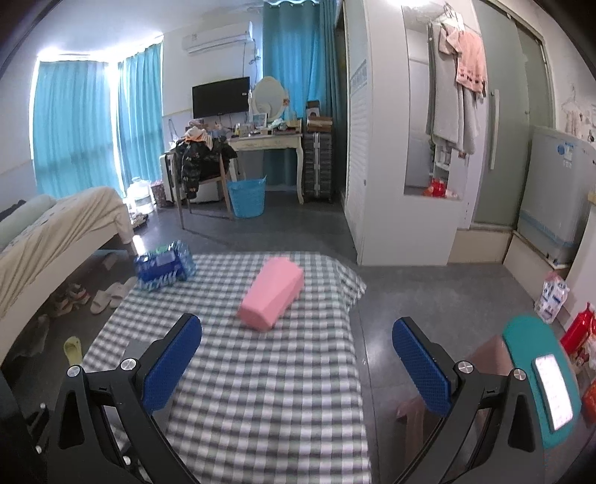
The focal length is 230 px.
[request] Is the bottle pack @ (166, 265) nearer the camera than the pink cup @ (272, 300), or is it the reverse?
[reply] The pink cup.
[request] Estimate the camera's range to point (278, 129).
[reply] 2.0 m.
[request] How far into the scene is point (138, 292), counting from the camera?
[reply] 0.4 m.
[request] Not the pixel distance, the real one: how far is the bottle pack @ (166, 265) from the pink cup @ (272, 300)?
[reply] 0.2 m.
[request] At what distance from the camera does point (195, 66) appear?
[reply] 1.9 m.
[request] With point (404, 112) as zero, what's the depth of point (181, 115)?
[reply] 1.4 m.
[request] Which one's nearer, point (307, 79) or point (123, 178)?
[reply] Point (307, 79).
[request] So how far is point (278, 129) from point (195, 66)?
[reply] 1.5 m.
